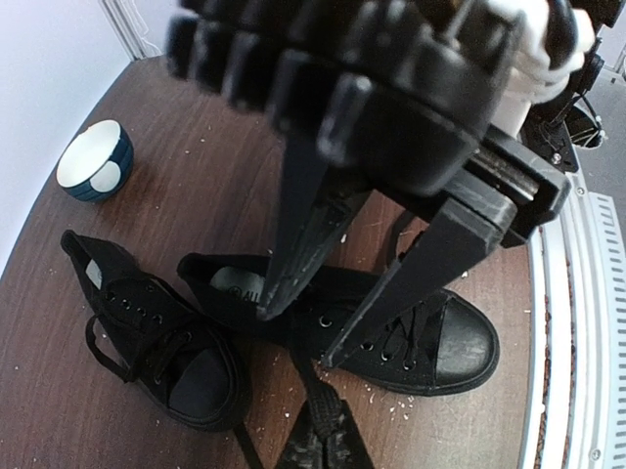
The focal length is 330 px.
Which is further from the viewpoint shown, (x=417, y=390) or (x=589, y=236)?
(x=589, y=236)

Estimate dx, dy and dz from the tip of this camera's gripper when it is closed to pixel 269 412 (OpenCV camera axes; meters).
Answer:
(-0.044, 0.086, 0.153)

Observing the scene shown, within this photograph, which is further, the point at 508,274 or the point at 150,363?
the point at 508,274

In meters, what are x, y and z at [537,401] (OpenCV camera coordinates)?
(0.184, 0.134, 0.218)

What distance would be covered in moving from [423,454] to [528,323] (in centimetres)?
14.6

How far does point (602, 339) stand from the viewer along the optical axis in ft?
0.740

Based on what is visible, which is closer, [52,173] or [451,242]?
[451,242]

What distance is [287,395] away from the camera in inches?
9.87

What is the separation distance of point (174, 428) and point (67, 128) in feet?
1.875

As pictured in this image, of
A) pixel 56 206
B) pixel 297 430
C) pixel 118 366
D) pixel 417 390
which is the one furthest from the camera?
pixel 56 206

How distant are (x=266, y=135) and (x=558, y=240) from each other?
13.85 inches

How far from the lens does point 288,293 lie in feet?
0.413

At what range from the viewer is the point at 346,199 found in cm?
12.4

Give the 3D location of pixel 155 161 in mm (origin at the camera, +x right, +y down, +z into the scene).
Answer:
(-223, -111, 392)

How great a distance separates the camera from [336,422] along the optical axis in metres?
0.078

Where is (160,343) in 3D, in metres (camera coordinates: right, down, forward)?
(-0.127, 0.078, 0.232)

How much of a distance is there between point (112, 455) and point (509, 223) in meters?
0.368

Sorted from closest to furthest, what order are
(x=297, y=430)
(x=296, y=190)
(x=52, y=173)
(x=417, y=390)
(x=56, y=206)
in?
(x=297, y=430) < (x=296, y=190) < (x=417, y=390) < (x=56, y=206) < (x=52, y=173)

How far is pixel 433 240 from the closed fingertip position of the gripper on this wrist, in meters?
0.062

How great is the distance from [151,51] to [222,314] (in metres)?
0.688

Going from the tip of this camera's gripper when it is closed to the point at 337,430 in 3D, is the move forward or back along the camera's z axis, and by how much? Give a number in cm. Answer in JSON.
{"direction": "back", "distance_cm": 1.9}

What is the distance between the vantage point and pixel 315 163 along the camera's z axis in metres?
0.102

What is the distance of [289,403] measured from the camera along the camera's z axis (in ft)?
0.813

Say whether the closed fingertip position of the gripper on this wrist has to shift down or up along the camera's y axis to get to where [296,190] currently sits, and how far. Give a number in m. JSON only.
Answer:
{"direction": "up", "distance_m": 0.071}

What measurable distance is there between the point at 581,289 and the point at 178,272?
0.362 m

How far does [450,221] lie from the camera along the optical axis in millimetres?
88

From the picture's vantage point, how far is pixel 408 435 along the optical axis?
0.225 metres
